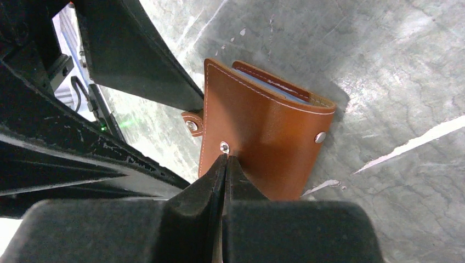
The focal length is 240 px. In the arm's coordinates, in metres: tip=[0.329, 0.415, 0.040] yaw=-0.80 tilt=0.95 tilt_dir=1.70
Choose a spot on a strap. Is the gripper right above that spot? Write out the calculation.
Strap: at (191, 125)
Where the gripper would land: (227, 160)
Error right in the picture ≈ -0.041 m
Error up in the picture ≈ 0.012 m
Picture right, in the arm's axes = (cos(yaw), sin(yaw)) = (cos(-0.80), sin(-0.80)) = (0.697, -0.717)
Picture up, in the arm's axes = (-sin(yaw), cos(yaw)) = (0.717, 0.697)
Move = error right × picture right + error up × picture up = -0.041 × (0.697, -0.717) + 0.012 × (0.717, 0.697) = (-0.020, 0.038) m
New position = tip + move = (0.329, 0.415) + (-0.020, 0.038) = (0.309, 0.453) m
Length of the move = √((-0.020)² + 0.038²) = 0.043 m
Lined up (within 0.02 m)? 0.043 ≥ 0.02, so no
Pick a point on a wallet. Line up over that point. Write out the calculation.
Wallet: at (268, 123)
Where the gripper would land: (227, 160)
Error right in the picture ≈ 0.029 m
Error up in the picture ≈ 0.032 m
Picture right, in the arm's axes = (cos(yaw), sin(yaw)) = (cos(-0.80), sin(-0.80)) = (0.697, -0.717)
Picture up, in the arm's axes = (-sin(yaw), cos(yaw)) = (0.717, 0.697)
Move = error right × picture right + error up × picture up = 0.029 × (0.697, -0.717) + 0.032 × (0.717, 0.697) = (0.043, 0.002) m
New position = tip + move = (0.329, 0.415) + (0.043, 0.002) = (0.372, 0.417) m
Length of the move = √(0.043² + 0.002²) = 0.043 m
Lined up already (within 0.02 m)? 0.043 ≥ 0.02, so no
